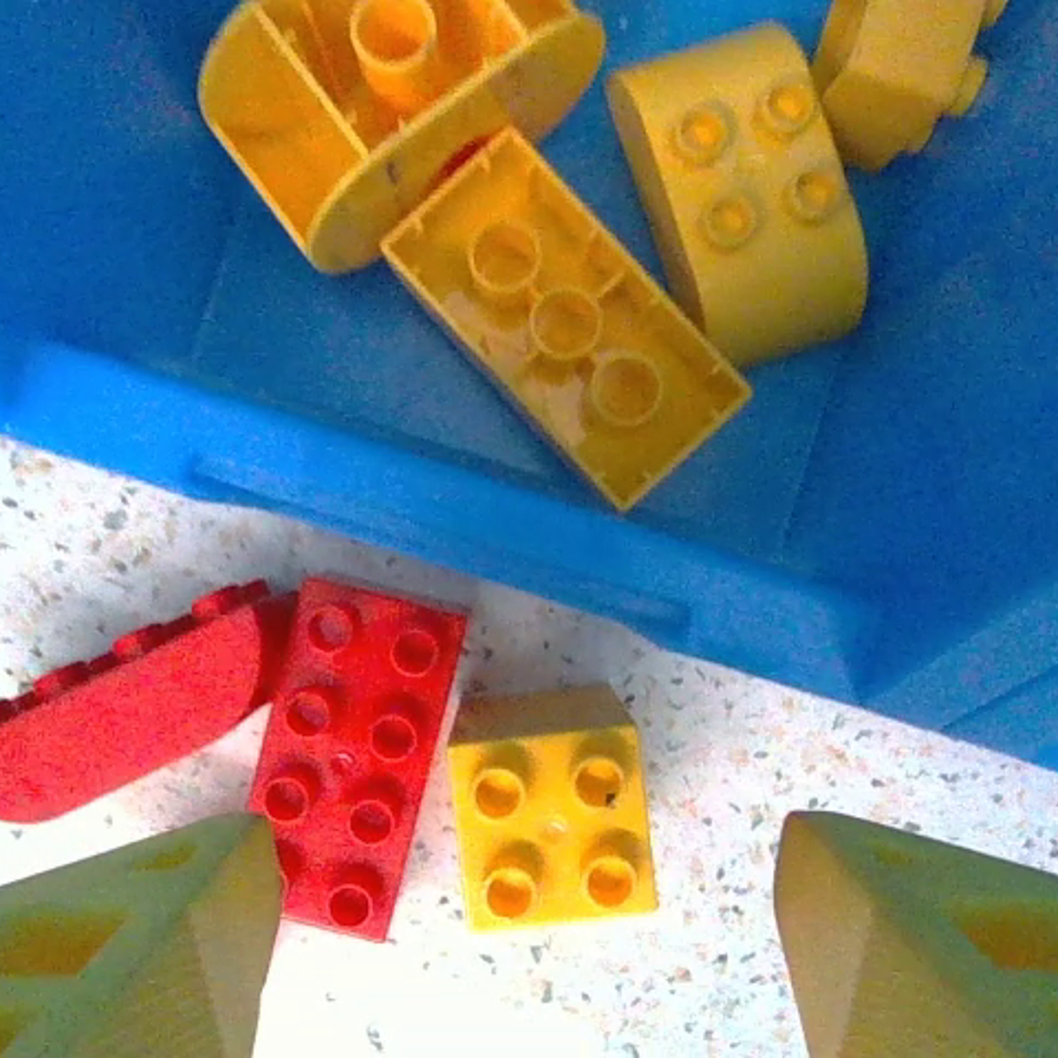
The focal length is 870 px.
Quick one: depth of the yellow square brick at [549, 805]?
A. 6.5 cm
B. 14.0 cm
B.
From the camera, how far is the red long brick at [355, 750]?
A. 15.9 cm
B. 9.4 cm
A.
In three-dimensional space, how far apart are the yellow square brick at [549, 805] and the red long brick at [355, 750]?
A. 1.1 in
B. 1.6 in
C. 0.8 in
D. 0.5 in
B.
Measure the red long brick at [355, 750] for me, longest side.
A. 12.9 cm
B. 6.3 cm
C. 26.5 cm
B.
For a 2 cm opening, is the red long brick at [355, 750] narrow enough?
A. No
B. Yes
A.
